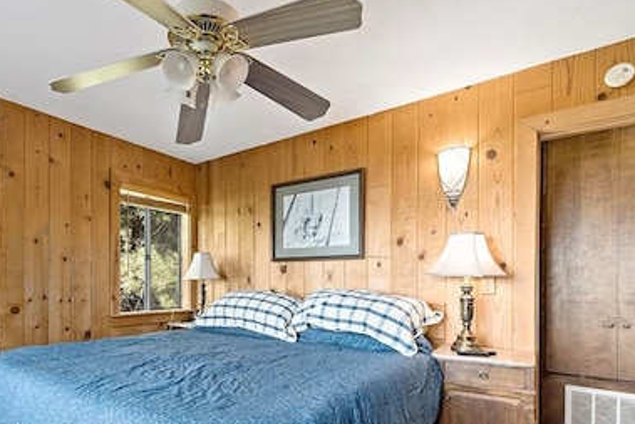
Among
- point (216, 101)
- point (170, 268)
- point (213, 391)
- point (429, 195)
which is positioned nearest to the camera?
point (213, 391)

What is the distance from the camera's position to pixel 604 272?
3.44 m

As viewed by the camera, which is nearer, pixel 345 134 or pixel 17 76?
pixel 17 76

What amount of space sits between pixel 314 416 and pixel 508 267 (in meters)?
1.79

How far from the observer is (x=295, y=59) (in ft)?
7.92

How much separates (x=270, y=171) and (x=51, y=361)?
2.38 meters

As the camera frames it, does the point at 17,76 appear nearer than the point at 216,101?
No

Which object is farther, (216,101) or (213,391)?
(216,101)

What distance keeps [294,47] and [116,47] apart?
2.94ft

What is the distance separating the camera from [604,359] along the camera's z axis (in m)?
3.35

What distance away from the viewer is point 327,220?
339cm

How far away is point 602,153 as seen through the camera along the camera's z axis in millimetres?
3557

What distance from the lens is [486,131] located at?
113 inches

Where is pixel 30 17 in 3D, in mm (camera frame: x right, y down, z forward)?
(-1303, -881, 1835)

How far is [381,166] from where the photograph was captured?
3.23m

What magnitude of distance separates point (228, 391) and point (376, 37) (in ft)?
5.89

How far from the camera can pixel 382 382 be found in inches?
71.0

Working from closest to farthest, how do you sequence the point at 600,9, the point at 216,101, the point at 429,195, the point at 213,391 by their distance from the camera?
the point at 213,391 < the point at 216,101 < the point at 600,9 < the point at 429,195

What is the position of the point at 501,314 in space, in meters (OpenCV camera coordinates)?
(1.03, 0.61, 2.70)

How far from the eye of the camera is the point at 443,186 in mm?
2926

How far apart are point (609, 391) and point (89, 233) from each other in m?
3.88

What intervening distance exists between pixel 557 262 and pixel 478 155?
129 cm

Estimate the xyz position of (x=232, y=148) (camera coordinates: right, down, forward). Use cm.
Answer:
(-79, -55, 383)
